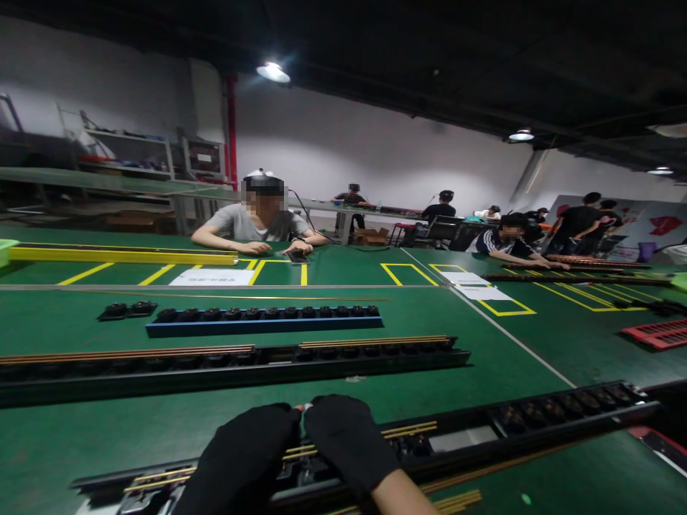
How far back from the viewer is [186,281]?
85.4cm

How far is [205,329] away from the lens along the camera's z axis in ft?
1.96

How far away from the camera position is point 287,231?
1.56 m

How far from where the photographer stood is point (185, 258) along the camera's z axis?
99.4 centimetres

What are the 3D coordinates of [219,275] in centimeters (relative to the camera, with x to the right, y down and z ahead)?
(-43.8, 8.4, 92.4)

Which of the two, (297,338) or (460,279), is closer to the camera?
(297,338)

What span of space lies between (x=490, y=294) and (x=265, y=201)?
4.235 ft

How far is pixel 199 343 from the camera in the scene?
1.942 feet

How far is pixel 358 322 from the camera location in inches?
25.14

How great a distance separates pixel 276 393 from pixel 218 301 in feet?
1.29

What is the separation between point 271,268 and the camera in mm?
1028

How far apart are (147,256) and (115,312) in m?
0.41

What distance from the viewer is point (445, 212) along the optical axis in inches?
132.68

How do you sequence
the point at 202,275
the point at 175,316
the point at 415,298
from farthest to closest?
1. the point at 202,275
2. the point at 415,298
3. the point at 175,316

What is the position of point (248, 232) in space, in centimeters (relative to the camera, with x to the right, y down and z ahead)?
(-52.7, -19.0, 142.9)

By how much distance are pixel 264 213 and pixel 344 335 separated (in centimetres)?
109.2

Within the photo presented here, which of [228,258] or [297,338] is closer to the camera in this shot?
[297,338]

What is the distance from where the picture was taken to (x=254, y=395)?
1.459ft

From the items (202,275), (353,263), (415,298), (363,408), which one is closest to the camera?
(363,408)

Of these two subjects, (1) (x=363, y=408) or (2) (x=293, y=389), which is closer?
(1) (x=363, y=408)

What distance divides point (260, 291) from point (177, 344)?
244 millimetres

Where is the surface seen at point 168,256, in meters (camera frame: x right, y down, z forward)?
(-0.638, -0.005, 0.979)

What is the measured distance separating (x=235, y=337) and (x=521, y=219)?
202.8 centimetres
